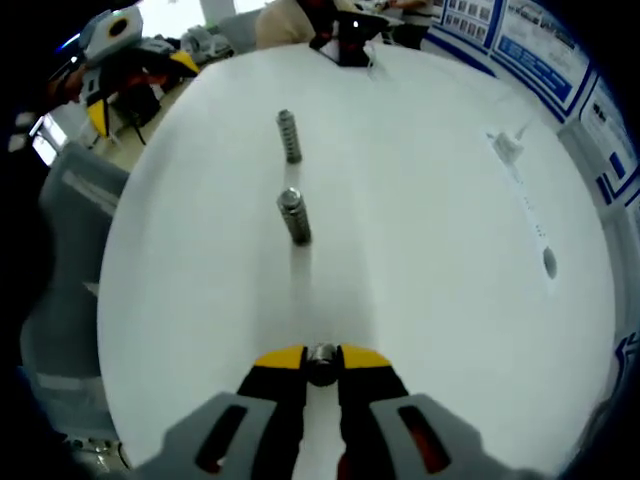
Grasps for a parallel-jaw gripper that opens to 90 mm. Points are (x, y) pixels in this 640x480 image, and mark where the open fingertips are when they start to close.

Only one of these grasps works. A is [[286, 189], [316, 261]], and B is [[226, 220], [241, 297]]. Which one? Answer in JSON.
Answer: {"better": "A", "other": "misses"}

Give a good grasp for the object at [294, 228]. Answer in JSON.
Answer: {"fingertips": [[270, 231], [323, 214]]}

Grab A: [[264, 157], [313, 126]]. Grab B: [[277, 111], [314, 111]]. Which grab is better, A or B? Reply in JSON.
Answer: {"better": "A", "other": "misses"}

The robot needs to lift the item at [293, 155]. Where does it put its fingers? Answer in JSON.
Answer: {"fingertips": [[270, 152], [307, 129]]}

